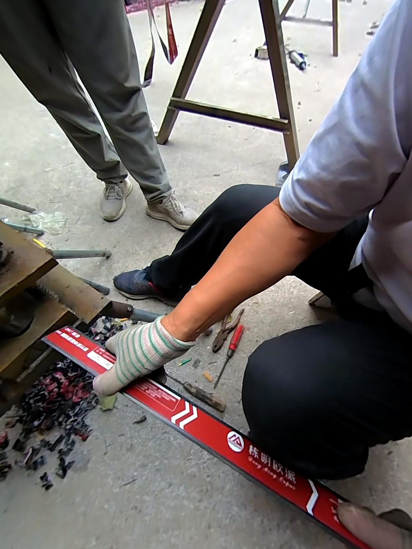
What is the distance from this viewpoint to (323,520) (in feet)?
0.735

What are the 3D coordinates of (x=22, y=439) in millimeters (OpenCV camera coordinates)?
(-467, 419, 535)

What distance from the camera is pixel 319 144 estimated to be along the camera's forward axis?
22.4 cm

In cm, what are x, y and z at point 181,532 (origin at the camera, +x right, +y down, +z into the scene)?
(-5.4, 56.3, 45.8)

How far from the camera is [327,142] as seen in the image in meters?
0.211

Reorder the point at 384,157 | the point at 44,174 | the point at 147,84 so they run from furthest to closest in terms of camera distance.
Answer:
the point at 147,84 → the point at 44,174 → the point at 384,157

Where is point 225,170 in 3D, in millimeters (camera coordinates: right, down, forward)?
(109, -578, 1168)

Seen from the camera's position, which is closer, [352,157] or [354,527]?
[352,157]

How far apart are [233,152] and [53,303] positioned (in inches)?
50.94

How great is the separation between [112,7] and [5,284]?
718 millimetres

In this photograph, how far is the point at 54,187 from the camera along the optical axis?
107.9 cm

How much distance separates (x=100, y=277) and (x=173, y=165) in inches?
30.40

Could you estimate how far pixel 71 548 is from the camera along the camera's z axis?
44.1 cm

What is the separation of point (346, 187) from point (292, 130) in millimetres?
1032

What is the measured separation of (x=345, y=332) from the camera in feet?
0.937

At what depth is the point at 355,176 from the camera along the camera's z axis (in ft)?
0.646

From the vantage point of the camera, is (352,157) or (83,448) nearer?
(352,157)

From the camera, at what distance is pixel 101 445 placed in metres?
0.535

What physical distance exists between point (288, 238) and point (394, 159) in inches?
4.94

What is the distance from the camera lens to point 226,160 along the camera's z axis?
1.222 metres

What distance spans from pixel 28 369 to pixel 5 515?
0.469 metres

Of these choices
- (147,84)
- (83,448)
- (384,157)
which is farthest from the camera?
(147,84)

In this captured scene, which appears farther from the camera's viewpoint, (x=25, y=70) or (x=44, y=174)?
(x=44, y=174)
